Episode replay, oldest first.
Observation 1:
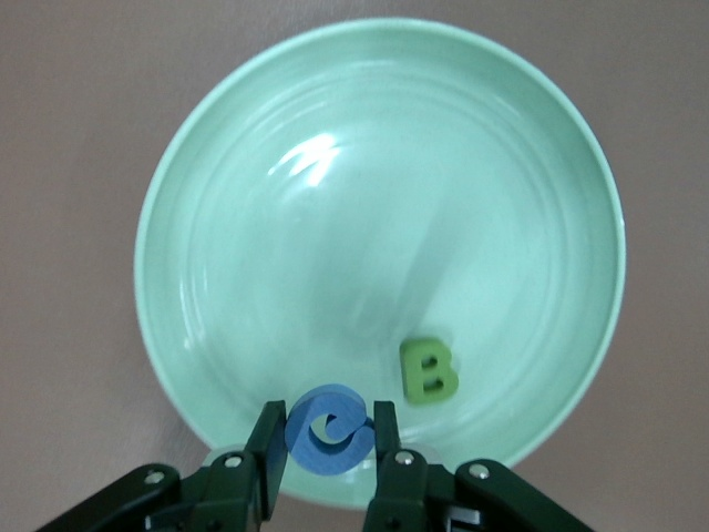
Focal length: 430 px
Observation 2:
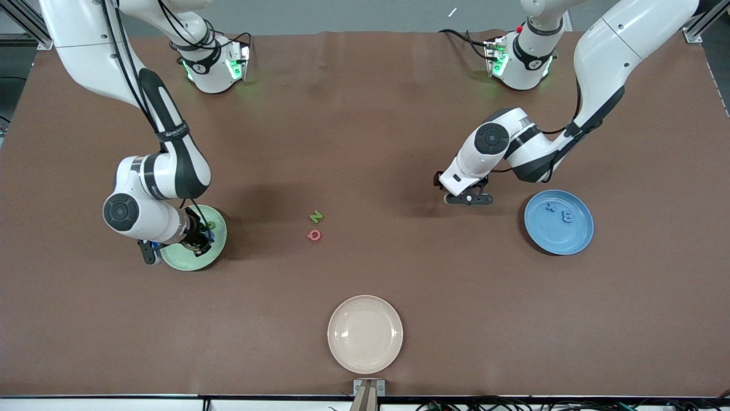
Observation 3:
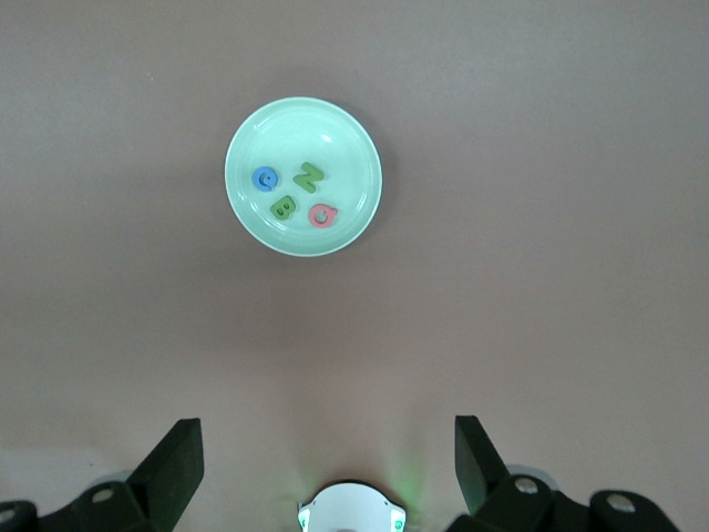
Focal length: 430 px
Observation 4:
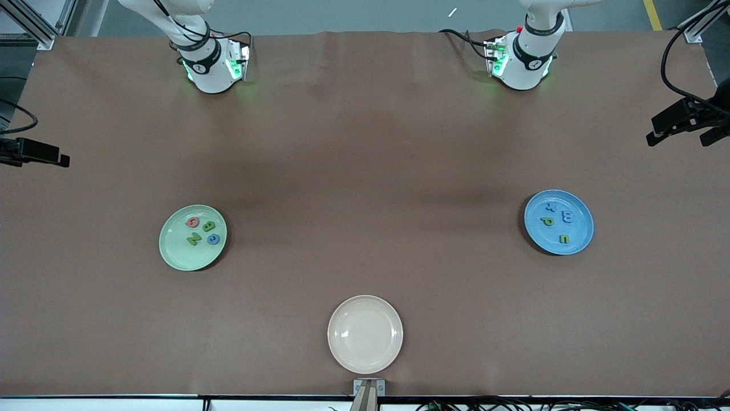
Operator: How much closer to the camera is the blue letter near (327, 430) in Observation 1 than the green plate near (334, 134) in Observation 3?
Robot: 15.2 inches.
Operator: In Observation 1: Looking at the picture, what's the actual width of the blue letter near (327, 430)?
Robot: Approximately 1.2 inches.
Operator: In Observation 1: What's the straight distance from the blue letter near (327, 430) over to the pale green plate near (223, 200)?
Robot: Approximately 3.9 inches.
